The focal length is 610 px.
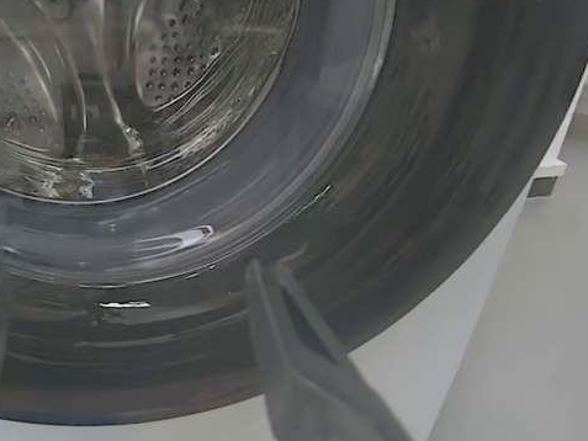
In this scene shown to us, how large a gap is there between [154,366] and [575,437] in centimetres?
61.2

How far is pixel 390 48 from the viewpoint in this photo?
1.158 feet

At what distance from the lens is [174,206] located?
41.3 centimetres

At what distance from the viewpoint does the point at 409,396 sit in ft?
1.85

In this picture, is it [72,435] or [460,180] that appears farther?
[72,435]

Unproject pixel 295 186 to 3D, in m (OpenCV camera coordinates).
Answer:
(-0.001, -0.021, 0.398)

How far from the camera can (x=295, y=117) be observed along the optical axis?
16.06 inches

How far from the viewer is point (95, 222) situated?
39.7 cm

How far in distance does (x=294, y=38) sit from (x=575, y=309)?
799 mm

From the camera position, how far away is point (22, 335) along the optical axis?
1.130ft

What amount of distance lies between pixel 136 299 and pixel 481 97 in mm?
226

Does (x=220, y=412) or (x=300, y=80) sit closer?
(x=300, y=80)

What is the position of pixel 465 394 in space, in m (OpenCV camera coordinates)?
(0.208, 0.220, 0.824)

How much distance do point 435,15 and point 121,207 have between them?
0.725ft

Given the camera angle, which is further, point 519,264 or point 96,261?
point 519,264

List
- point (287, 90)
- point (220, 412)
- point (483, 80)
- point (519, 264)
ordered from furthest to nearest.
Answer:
1. point (519, 264)
2. point (220, 412)
3. point (287, 90)
4. point (483, 80)

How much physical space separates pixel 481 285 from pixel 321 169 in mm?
195

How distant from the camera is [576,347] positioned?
0.95m

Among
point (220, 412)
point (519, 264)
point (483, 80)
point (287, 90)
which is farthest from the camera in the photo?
point (519, 264)

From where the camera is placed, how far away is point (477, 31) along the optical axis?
0.34m

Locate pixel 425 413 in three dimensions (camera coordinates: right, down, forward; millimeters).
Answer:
(116, 176, 587)

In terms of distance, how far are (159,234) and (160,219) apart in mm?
11

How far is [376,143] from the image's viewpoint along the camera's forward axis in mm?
371
